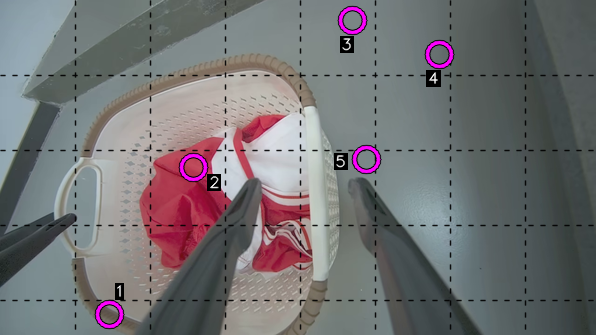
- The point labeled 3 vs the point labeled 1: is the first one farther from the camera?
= Yes.
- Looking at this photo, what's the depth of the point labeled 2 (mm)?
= 255
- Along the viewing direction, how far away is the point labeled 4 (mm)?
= 251
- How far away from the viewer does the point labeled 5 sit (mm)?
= 268
